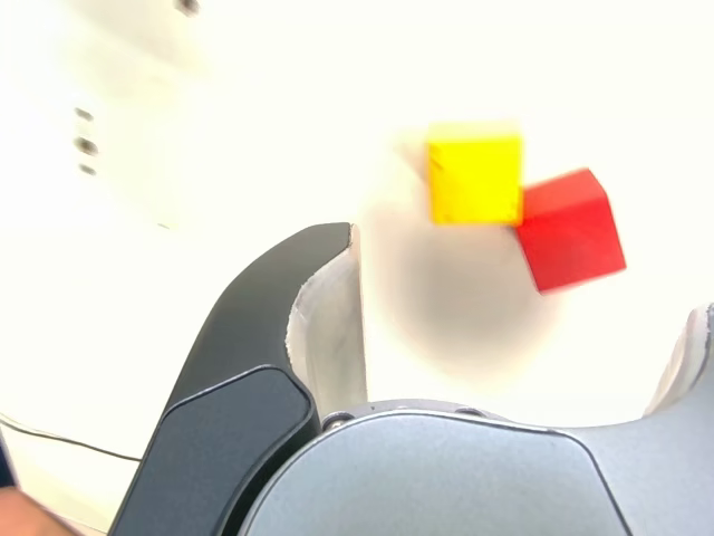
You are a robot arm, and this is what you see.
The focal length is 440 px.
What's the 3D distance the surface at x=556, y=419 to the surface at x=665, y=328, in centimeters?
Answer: It's about 9.7 centimeters.
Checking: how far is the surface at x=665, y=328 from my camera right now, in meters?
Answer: The camera is 0.251 meters from the surface at x=665, y=328.
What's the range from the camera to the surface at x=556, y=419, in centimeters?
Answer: Looks like 30.4 centimeters.
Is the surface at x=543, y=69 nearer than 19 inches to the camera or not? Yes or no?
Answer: yes
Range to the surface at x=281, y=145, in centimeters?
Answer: 24.5 centimeters or so.
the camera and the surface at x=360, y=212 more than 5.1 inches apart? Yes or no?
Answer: yes
